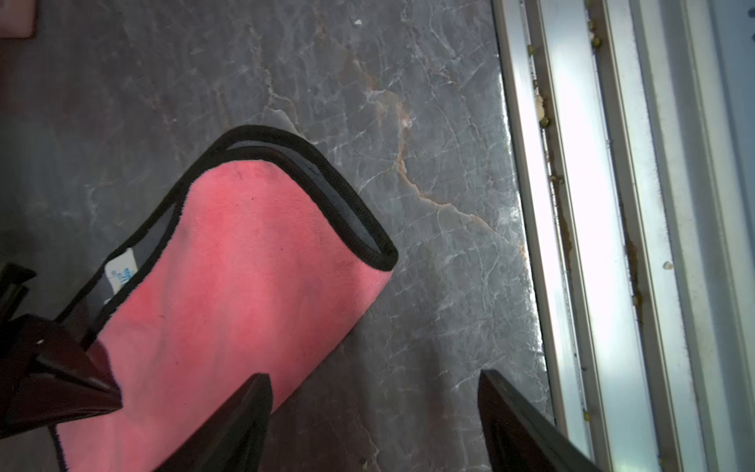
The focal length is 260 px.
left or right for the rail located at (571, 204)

Right.

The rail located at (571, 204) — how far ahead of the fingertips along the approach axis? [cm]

7 centimeters.

